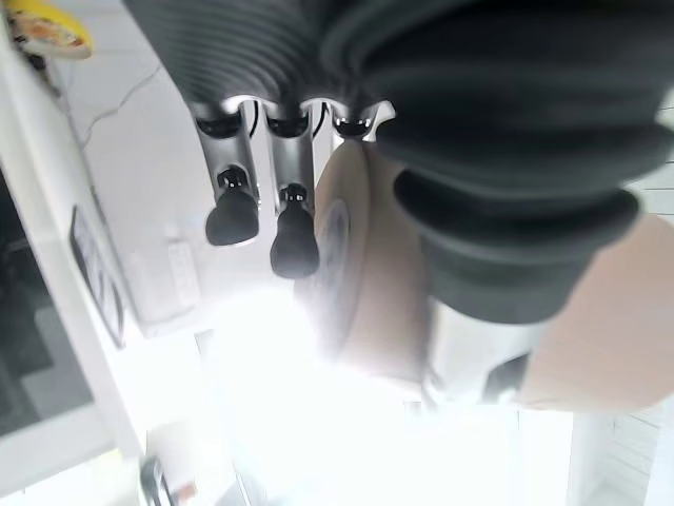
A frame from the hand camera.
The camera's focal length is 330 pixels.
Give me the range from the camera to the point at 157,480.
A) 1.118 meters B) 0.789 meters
B
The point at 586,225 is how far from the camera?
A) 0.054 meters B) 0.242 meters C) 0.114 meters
A
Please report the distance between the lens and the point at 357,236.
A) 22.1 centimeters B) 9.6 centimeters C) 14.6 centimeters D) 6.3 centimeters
B
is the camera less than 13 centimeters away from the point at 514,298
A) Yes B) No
A
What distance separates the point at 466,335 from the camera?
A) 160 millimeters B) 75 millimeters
B
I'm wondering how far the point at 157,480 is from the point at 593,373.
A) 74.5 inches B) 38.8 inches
B
